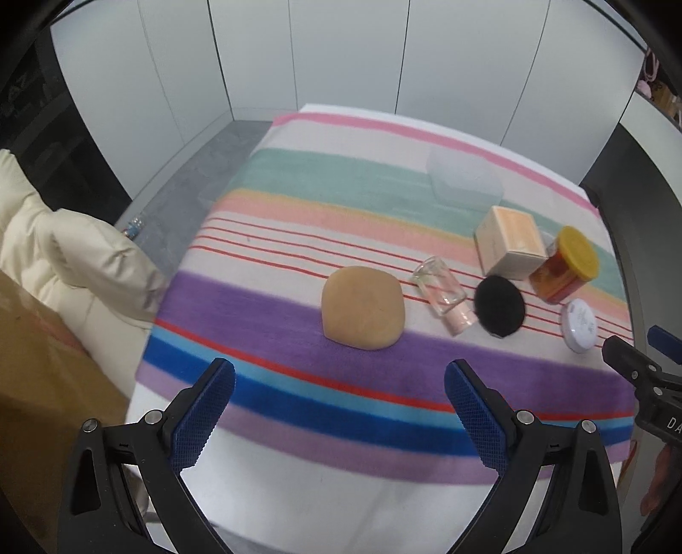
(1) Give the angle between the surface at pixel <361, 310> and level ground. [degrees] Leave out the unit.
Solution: 4
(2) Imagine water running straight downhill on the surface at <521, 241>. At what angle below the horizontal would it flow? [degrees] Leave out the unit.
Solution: 2
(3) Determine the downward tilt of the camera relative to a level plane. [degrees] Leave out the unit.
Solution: 61
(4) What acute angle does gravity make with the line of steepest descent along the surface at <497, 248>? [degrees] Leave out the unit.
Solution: 3
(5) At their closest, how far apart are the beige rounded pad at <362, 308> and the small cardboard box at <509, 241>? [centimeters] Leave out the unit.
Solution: 8.4
